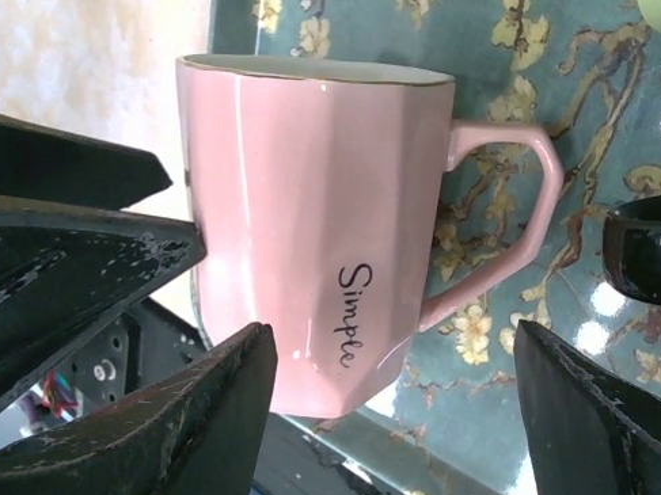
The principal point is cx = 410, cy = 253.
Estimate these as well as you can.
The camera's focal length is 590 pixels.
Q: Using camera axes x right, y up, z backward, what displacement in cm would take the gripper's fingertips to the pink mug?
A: (-1.8, 4.9, 0.1)
